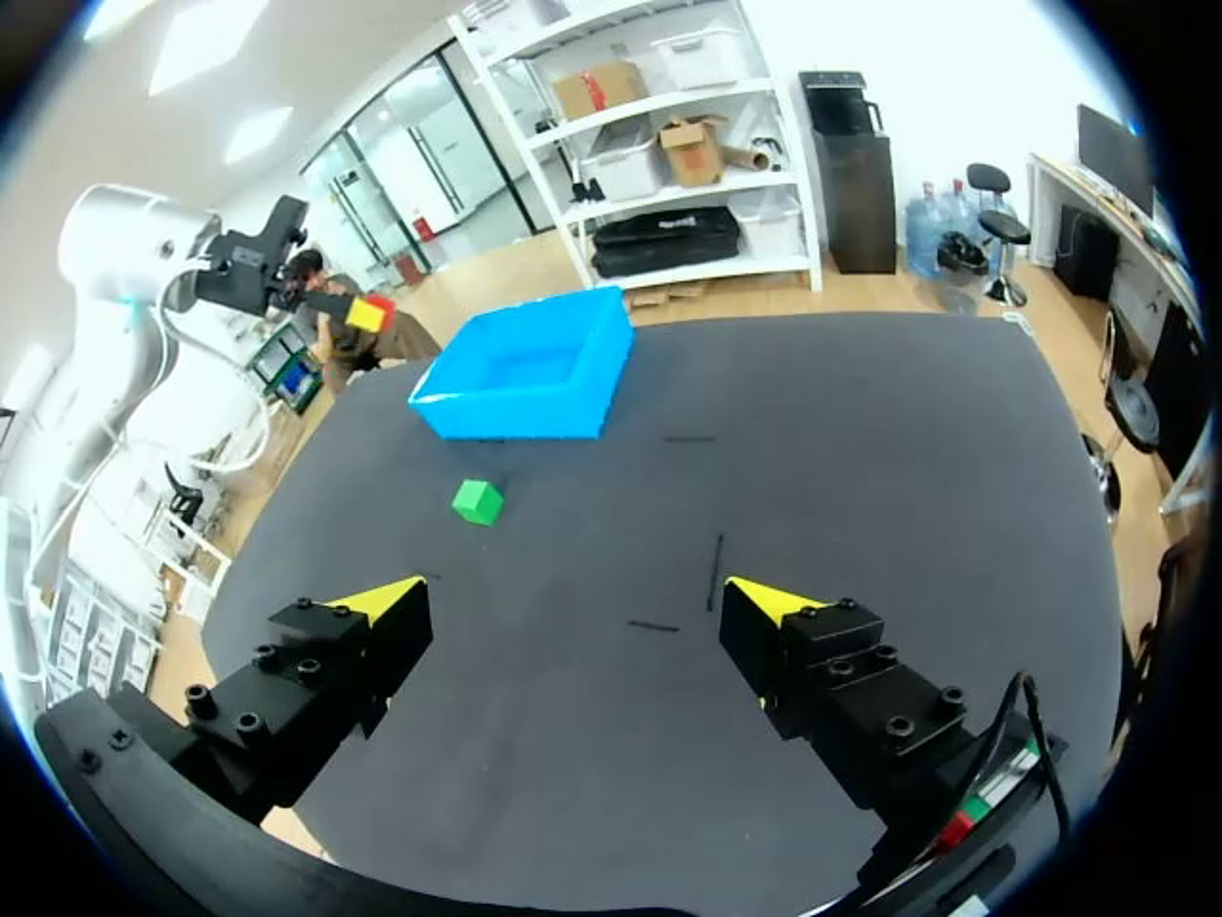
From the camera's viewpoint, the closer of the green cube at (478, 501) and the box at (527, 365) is the green cube.
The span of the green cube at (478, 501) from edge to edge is 1.8 inches.
